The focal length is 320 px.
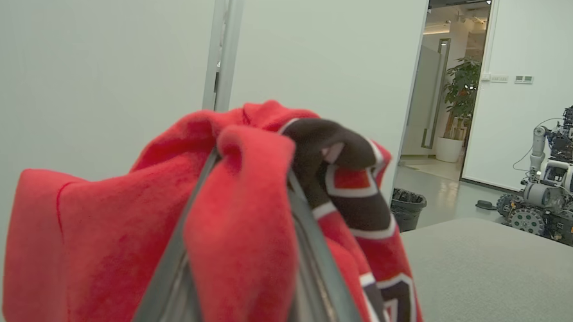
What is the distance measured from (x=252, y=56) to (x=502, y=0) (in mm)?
4079

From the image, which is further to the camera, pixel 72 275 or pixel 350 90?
pixel 350 90

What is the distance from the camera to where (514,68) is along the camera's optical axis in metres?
3.628

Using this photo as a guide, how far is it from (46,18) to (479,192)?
12.615ft

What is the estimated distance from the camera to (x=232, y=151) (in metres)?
0.079

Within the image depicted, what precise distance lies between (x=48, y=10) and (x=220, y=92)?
42.3 centimetres

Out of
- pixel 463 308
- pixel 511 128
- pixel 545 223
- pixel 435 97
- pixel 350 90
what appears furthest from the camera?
pixel 435 97

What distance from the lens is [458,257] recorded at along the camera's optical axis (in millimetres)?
834

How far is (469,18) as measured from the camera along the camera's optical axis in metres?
4.088

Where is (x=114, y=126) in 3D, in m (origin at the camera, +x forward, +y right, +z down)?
(0.632, -0.372, -0.074)

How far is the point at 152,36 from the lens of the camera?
639 millimetres

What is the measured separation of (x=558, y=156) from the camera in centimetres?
246.5

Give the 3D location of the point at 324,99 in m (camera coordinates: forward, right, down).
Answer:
(1.085, 0.127, -0.213)

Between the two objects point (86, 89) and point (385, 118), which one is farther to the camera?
point (385, 118)

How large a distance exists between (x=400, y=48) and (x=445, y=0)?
357.6 centimetres

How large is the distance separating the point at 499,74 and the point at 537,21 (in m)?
0.623

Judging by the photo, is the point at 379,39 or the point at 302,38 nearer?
the point at 302,38

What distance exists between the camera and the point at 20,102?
49.8cm

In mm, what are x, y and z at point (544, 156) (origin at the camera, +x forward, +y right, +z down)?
(2544, 1882, -43)

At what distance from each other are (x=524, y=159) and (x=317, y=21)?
11.618ft

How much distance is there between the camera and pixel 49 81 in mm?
521

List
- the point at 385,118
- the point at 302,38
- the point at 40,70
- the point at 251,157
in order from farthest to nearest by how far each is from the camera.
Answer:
the point at 385,118 → the point at 302,38 → the point at 40,70 → the point at 251,157

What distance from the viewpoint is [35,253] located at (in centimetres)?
8.7
